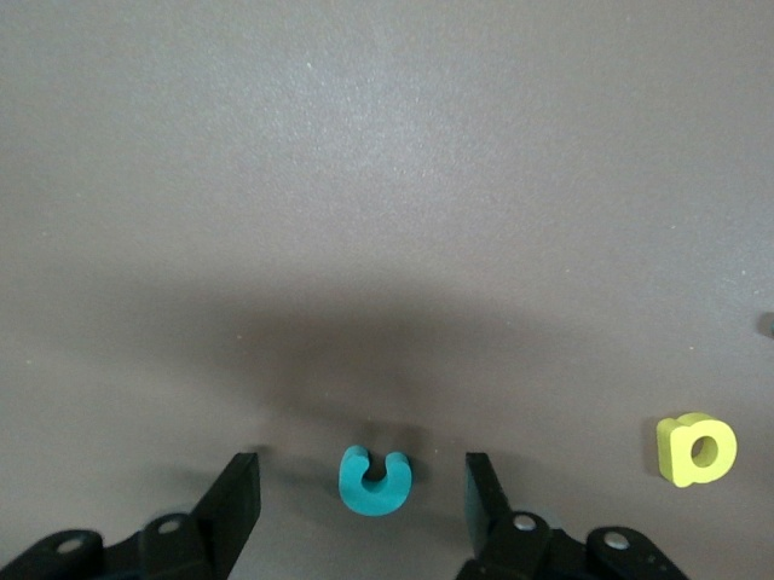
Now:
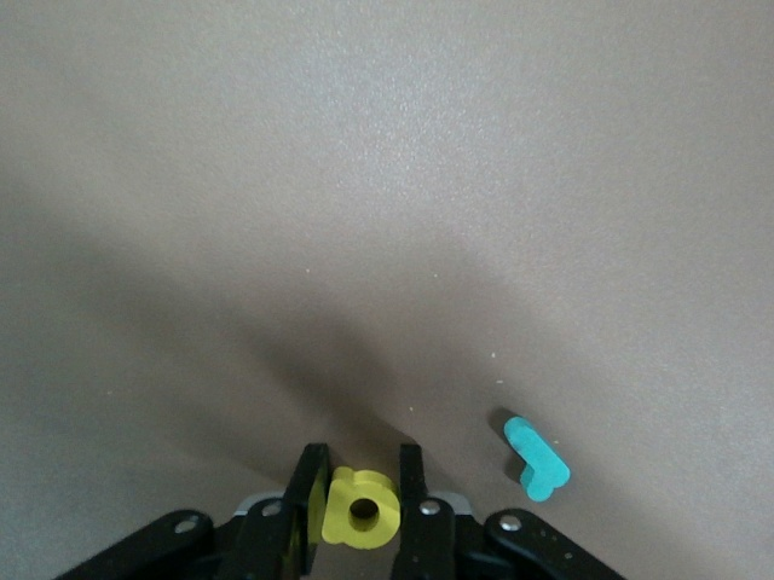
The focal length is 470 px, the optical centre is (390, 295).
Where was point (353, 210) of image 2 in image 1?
[587, 200]
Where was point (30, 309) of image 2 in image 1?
[341, 409]
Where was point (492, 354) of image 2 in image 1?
[743, 270]
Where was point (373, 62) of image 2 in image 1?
[558, 67]
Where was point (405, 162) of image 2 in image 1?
[615, 140]
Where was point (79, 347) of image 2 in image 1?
[395, 422]
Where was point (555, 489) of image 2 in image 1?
out of view
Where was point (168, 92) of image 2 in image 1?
[394, 167]
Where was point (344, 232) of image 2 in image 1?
[586, 222]
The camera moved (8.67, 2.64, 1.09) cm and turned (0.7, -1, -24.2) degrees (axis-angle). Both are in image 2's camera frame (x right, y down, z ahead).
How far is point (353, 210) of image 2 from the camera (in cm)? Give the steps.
In image 1: (587, 200)
Lens distortion: small
Corrected for the turn = (587, 200) rotated by (-0.7, 1, 24.2) degrees = (617, 296)
Disparity in x = 617 - 353 = 264 px
Pixels from centre = 617 - 390 = 227 px
Depth = (focal length * move right - pixels from centre * move ahead) / disparity = (470 * 8.67 - 227 * 1.09) / 264 = (4074.9 - 247.43) / 264 = 3827.47 / 264 = 14.5 cm
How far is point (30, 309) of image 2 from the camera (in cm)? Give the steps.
In image 1: (341, 409)
Lens distortion: small
Corrected for the turn = (341, 409) rotated by (-0.7, 1, 24.2) degrees = (305, 386)
Disparity in x = 305 - 30 = 275 px
Pixels from centre = 305 - 390 = -85 px
Depth = (focal length * move right - pixels from centre * move ahead) / disparity = (470 * 8.67 - (-85) * 1.09) / 275 = (4074.9 - (-92.65)) / 275 = 4167.55 / 275 = 15.2 cm
